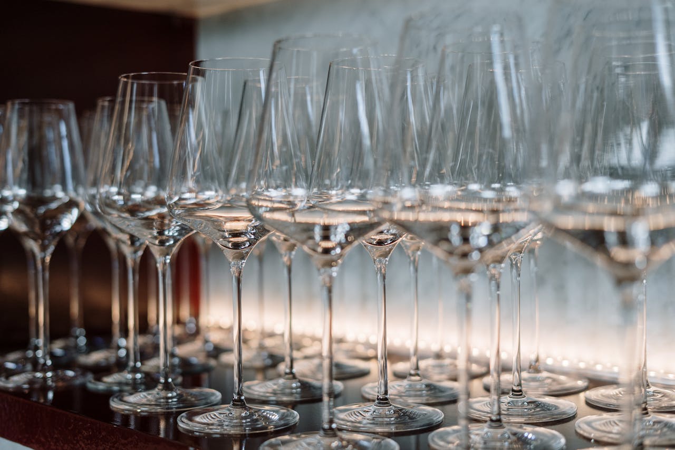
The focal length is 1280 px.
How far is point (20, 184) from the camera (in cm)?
106.8
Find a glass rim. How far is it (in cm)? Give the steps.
Pixel: (318, 35)
Opposite edges: (274, 43), (374, 39)
Span in the image = √((374 - 274)² + (43 - 39)²) = 100 px
Physical span ≈ 6.1 cm
Depth = focal length · physical span / span in the image = 1280 · 6.1 / 100 = 78.1 cm
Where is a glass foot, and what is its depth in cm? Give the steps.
Pixel: (498, 438)
Opposite edges: (428, 437), (563, 438)
Span in the image = √((563 - 428)² + (438 - 437)²) = 135 px
Physical span ≈ 7.8 cm
Depth = focal length · physical span / span in the image = 1280 · 7.8 / 135 = 74.0 cm
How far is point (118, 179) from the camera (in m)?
0.92
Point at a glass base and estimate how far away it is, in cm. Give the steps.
Pixel: (330, 442)
Opposite edges: (260, 446), (395, 442)
Span in the image = √((395 - 260)² + (446 - 442)²) = 135 px
Physical span ≈ 7.8 cm
Depth = focal length · physical span / span in the image = 1280 · 7.8 / 135 = 74.0 cm
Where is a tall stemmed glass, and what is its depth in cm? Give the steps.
Pixel: (223, 207)
Opposite edges: (215, 60), (234, 433)
Span in the image = √((234 - 215)² + (433 - 60)²) = 373 px
Physical span ≈ 24.3 cm
Depth = focal length · physical span / span in the image = 1280 · 24.3 / 373 = 83.4 cm
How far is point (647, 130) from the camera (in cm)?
66.3
